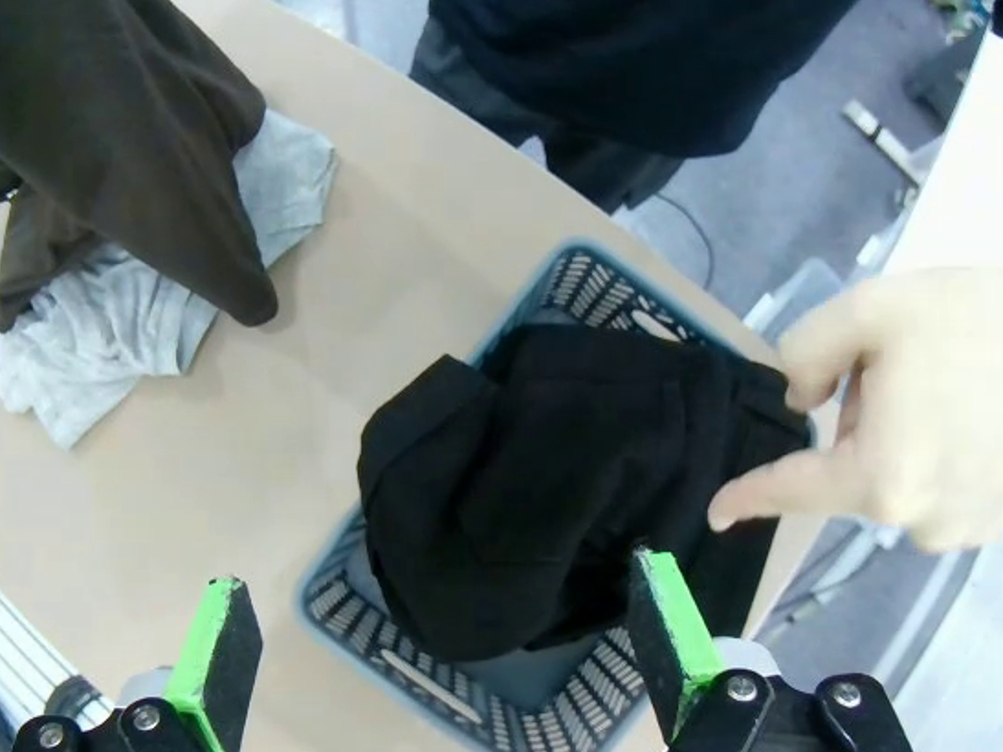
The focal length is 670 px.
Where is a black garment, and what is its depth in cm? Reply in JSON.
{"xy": [516, 477], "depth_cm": 35.6}
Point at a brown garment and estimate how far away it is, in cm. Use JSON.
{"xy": [46, 76], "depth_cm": 20.4}
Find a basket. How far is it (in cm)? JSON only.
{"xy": [543, 708], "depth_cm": 49.9}
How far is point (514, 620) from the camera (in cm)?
34.0
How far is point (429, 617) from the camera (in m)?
0.34
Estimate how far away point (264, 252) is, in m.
0.51
